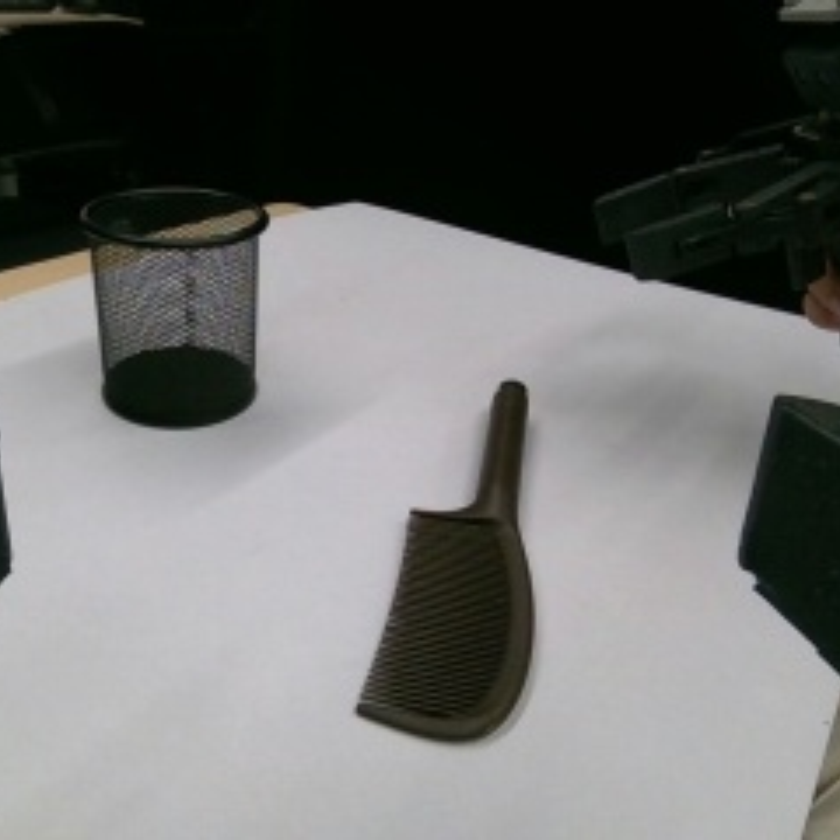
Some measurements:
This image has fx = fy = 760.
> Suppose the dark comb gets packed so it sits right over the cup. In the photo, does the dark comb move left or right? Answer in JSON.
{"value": "left"}
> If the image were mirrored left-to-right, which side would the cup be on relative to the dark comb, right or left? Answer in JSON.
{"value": "right"}
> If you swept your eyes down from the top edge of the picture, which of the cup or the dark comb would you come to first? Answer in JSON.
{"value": "the cup"}
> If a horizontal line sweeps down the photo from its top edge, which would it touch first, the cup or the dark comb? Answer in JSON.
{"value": "the cup"}
